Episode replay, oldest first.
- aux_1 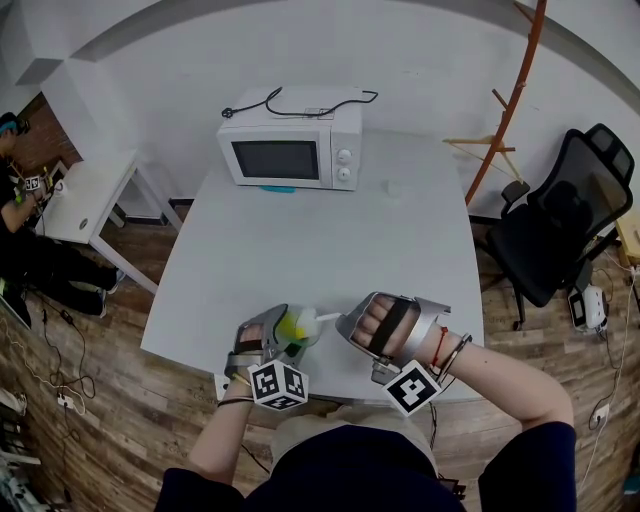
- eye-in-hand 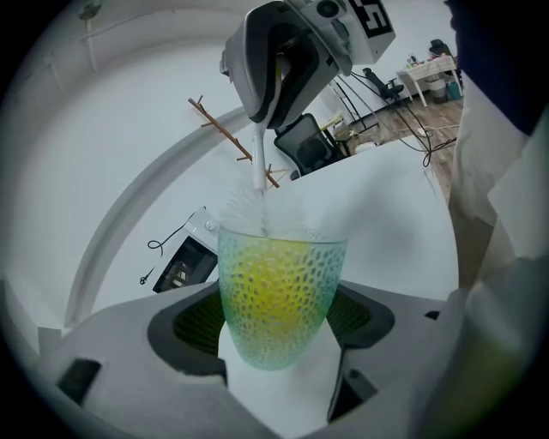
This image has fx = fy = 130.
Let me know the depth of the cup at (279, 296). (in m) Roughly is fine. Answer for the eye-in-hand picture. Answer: ~0.05m.
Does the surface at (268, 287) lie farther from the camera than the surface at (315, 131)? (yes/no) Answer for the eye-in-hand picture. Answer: No.
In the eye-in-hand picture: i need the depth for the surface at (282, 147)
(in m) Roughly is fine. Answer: ~1.30m.
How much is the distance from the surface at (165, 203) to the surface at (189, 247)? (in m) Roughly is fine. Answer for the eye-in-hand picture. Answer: ~0.57m.
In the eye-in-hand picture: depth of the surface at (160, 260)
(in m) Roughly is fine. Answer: ~0.37m.
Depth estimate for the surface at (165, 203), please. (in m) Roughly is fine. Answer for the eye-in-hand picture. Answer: ~0.74m.
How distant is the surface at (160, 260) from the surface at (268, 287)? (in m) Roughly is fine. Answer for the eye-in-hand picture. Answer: ~0.54m.
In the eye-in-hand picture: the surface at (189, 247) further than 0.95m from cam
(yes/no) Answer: No.
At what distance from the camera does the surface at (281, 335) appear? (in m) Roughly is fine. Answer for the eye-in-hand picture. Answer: ~0.06m.
